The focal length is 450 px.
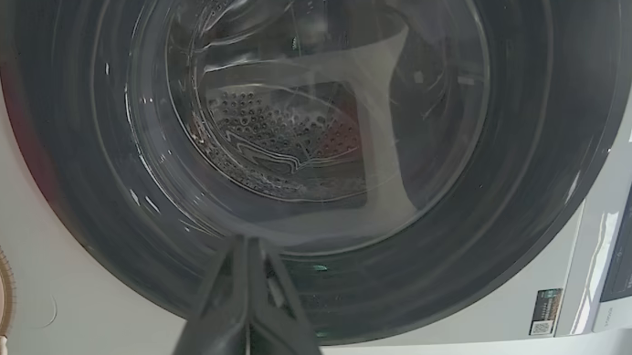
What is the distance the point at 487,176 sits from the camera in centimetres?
36.4

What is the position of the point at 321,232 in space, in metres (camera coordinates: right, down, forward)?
(0.005, 0.052, 0.419)

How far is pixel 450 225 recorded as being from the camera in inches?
14.93

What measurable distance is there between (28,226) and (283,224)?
256 millimetres

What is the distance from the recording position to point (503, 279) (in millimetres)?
376

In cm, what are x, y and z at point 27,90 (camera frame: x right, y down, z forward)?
(-21.2, -6.4, 30.3)

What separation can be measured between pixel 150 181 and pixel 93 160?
0.172ft

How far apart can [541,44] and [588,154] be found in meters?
0.08

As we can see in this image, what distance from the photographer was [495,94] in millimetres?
351

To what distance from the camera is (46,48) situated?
0.973ft

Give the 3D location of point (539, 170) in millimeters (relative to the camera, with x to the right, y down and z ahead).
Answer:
(158, -5, 342)

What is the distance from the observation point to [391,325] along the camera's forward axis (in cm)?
38.4

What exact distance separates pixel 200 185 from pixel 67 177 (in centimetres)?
11.8

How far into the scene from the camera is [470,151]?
14.63 inches

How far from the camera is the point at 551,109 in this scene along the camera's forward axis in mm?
328

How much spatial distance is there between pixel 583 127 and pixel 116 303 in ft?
1.51

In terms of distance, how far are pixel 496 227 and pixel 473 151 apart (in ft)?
0.20

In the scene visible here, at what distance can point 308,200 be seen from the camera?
17.01 inches
